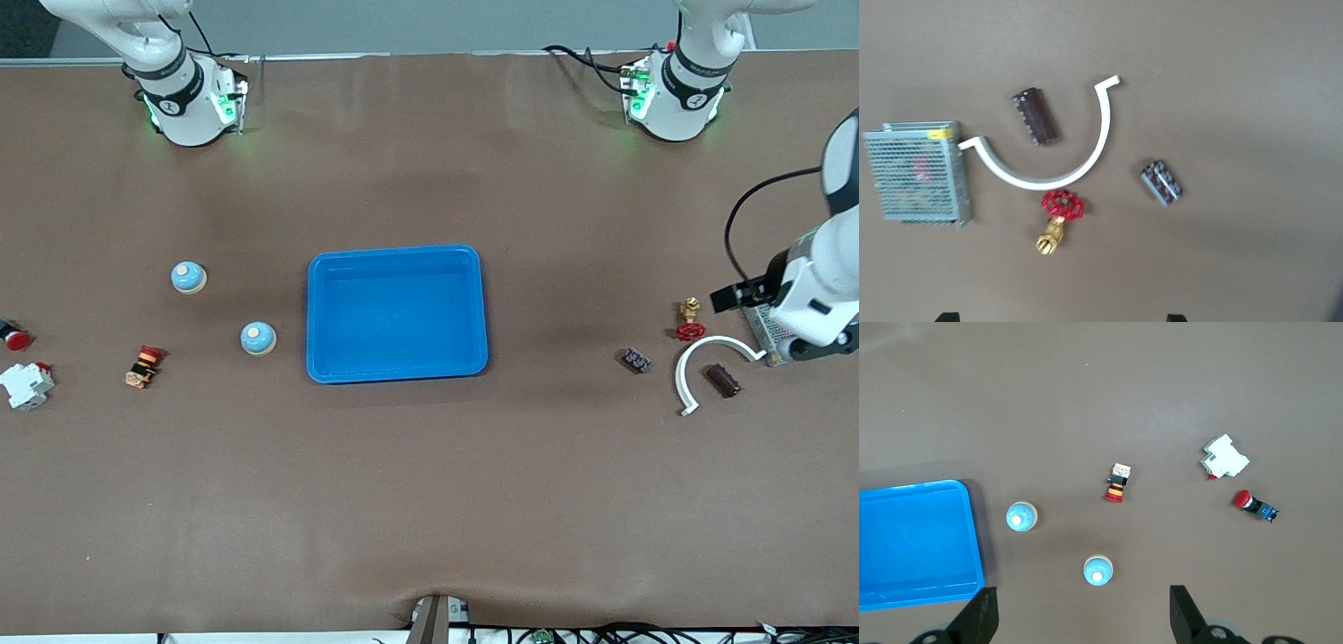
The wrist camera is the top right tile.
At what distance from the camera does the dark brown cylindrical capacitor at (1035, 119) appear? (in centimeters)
39.0 cm
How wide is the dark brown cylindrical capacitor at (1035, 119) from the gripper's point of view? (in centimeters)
2.7 cm
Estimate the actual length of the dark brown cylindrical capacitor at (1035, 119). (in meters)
0.063 m
